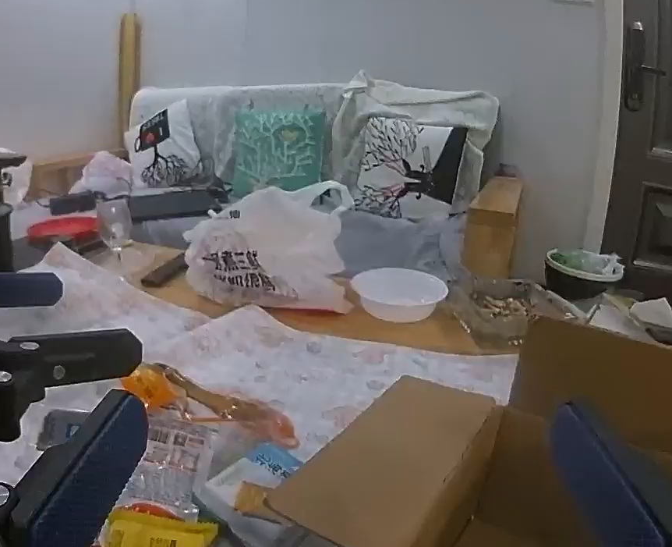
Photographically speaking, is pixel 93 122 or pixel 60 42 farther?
pixel 93 122

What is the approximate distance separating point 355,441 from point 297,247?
0.409 metres

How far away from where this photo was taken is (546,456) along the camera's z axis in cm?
28.0

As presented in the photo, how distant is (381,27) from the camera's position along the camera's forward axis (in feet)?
5.829

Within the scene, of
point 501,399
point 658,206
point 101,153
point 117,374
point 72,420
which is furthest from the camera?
point 101,153

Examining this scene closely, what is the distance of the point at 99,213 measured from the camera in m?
0.727

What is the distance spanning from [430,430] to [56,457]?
0.227 meters

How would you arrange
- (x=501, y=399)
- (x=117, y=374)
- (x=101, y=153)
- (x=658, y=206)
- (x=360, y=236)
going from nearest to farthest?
1. (x=117, y=374)
2. (x=501, y=399)
3. (x=360, y=236)
4. (x=658, y=206)
5. (x=101, y=153)

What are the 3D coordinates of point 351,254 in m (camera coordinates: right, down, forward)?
(0.046, -0.054, 1.381)

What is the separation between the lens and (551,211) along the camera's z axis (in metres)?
1.753

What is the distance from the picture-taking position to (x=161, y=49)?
219.8 cm

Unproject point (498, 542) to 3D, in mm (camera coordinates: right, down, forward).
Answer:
(121, 203, 306)

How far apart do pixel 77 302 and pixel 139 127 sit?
1.795m

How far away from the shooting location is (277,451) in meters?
0.347

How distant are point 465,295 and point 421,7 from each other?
150.1cm

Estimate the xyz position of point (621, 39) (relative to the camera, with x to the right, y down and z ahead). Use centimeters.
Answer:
(108.5, -88.4, 143.0)

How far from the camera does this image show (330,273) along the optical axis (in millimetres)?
708

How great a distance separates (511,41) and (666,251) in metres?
1.154

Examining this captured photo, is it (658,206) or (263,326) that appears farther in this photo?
(658,206)

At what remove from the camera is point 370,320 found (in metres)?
0.677

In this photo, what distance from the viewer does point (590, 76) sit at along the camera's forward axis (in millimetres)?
1534

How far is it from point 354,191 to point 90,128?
1.462m

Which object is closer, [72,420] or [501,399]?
[72,420]
